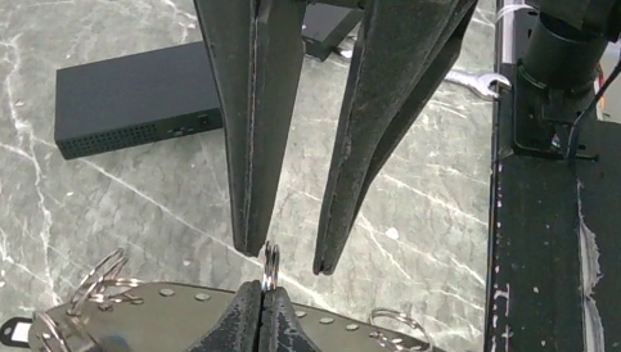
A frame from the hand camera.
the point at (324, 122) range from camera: 20.2 in
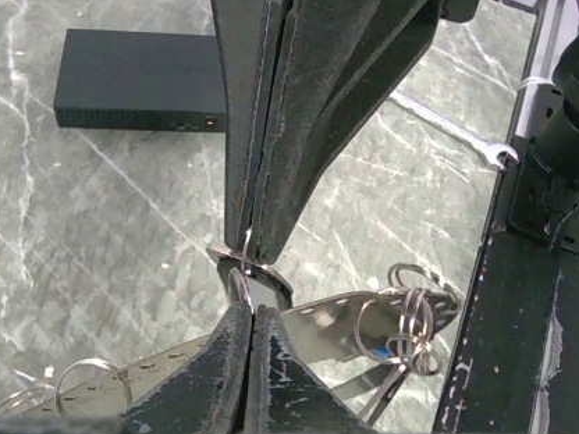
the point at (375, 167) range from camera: 21.2 in
